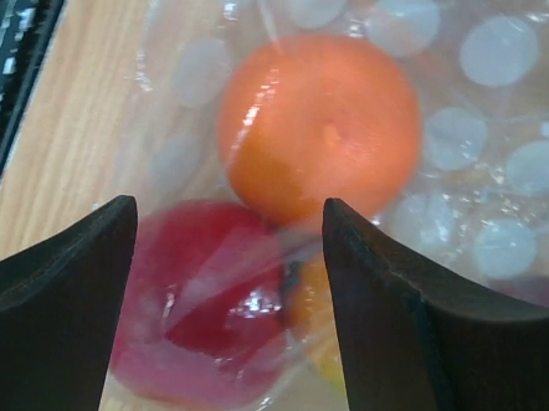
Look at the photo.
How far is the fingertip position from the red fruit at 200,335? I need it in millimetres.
47
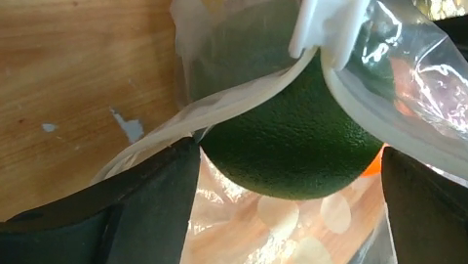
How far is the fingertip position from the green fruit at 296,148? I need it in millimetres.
28
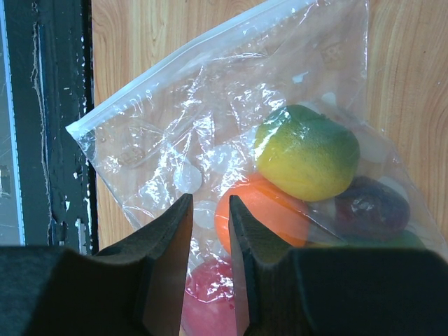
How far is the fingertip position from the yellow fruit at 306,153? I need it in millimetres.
68
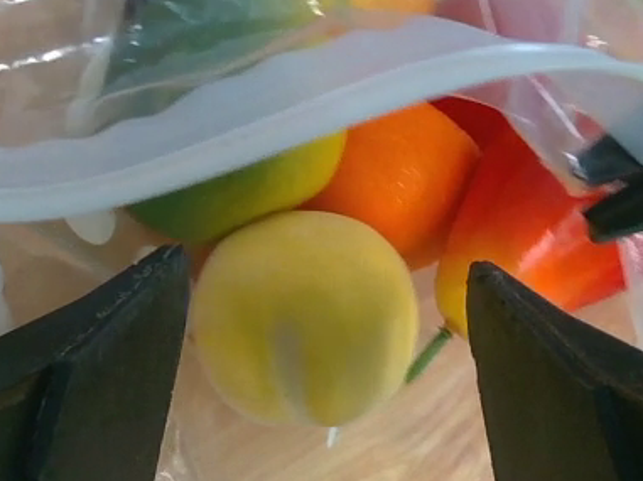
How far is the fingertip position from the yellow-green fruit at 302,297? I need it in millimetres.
14
